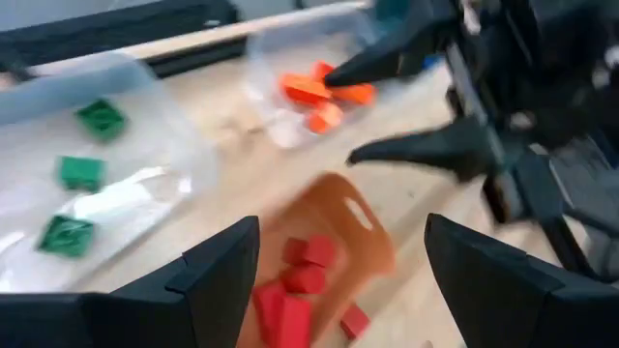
1. If I want a cropped picture showing the green block located at (68, 238) without the red block located at (355, 320), should I cut from the left or right side?
Right.
2. If this image were displayed normally, would the green block located at (68, 238) show up on the left or right half?
Left.
3. To touch the green block located at (68, 238), would the camera have to travel farther than the red block located at (355, 320) is from it?
No.
4. Would a rule saying the gripper must be to the right of the red block located at (355, 320), in the camera's view, be satisfied?
No.
5. Judging sizes from this photo as if everything were the same distance away, would you underestimate or overestimate the size of the red block located at (355, 320) relative to the green block located at (68, 238)?
Underestimate.
